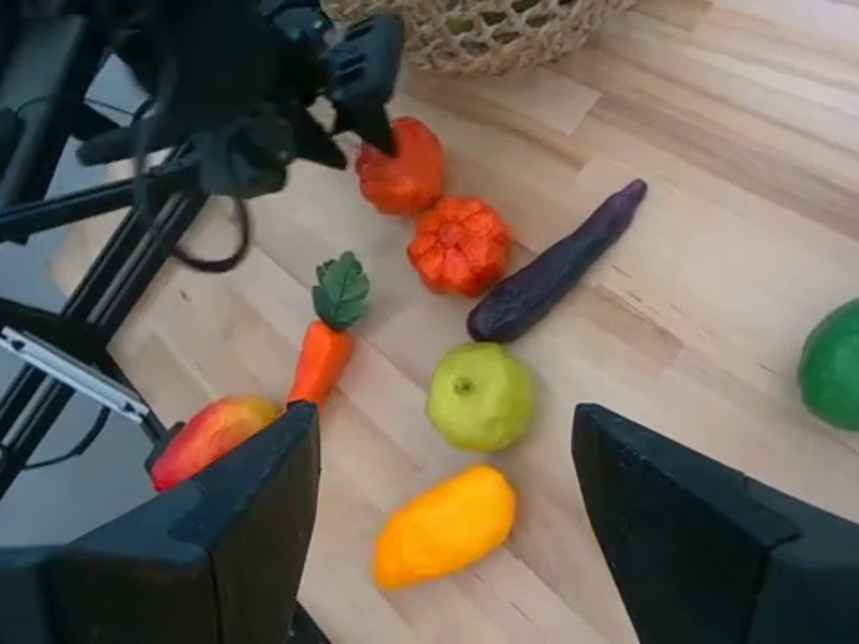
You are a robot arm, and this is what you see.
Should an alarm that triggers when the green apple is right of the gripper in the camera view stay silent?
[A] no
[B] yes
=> A
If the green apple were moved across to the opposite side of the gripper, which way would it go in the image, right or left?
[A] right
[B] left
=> B
